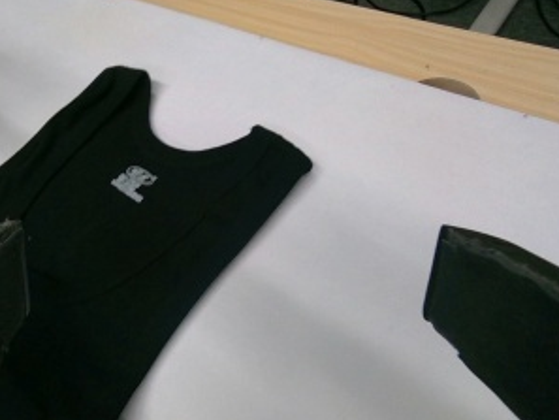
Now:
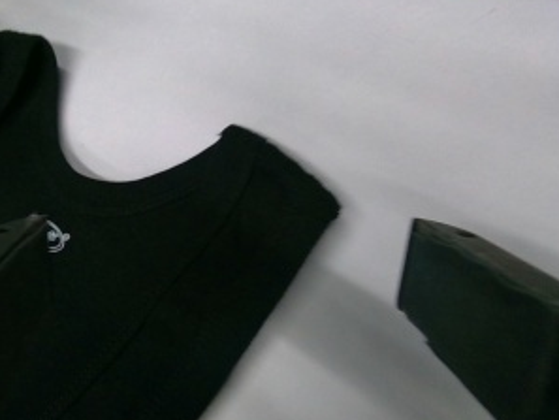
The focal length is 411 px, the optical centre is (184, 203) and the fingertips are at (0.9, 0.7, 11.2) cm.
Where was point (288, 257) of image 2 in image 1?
[281, 190]
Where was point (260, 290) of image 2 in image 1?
[266, 202]
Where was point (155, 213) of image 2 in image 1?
[210, 166]
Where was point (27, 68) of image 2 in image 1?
[132, 89]
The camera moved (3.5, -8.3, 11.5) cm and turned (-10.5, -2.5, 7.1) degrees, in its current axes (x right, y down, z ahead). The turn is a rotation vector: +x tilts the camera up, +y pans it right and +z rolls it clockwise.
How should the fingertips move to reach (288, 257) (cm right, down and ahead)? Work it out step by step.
In image 1: (281, 190)
Lens distortion: small
Corrected for the turn = (281, 190) rotated by (10.5, 2.5, -7.1) degrees = (296, 99)
Disparity in y = 99 − 257 = -158 px
Pixels from centre = 99 − 203 = -104 px
Depth = (focal length × move down − pixels from centre × move ahead) ÷ disparity = (411 × (-8.3) − (-104) × 11.5) ÷ (-158) = (-3411.3 − (-1196)) ÷ (-158) = -2215.3 ÷ (-158) = 14.0 cm
Right of the camera = (x − centre x) × depth ÷ focal length = (288 − 184) × 14.0 ÷ 411 = 3.5 cm
Down from the camera = (y − centre y) × depth ÷ focal length = (257 − 203) × 14.0 ÷ 411 = 1.8 cm
Offset = (right, down, depth) − fingertips = (3.5, 1.8, 14.0) − (0.9, 0.7, 11.2) = (2.6, 1.1, 2.8) cm
Between the fingers? no
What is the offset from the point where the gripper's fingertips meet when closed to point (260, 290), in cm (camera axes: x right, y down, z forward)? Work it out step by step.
In image 1: (266, 202)
Lens distortion: small
Corrected for the turn = (266, 202) rotated by (10.5, 2.5, -7.1) degrees = (281, 114)
Disparity in y = 114 − 290 = -176 px
Pixels from centre = 114 − 203 = -89 px
Depth = (focal length × move down − pixels from centre × move ahead) ÷ disparity = (411 × (-8.3) − (-89) × 11.5) ÷ (-176) = (-3411.3 − (-1023.5)) ÷ (-176) = -2387.8 ÷ (-176) = 13.6 cm
Right of the camera = (x − centre x) × depth ÷ focal length = (260 − 184) × 13.6 ÷ 411 = 2.5 cm
Down from the camera = (y − centre y) × depth ÷ focal length = (290 − 203) × 13.6 ÷ 411 = 2.9 cm
Offset = (right, down, depth) − fingertips = (2.5, 2.9, 13.6) − (0.9, 0.7, 11.2) = (1.6, 2.2, 2.4) cm
Between the fingers? no
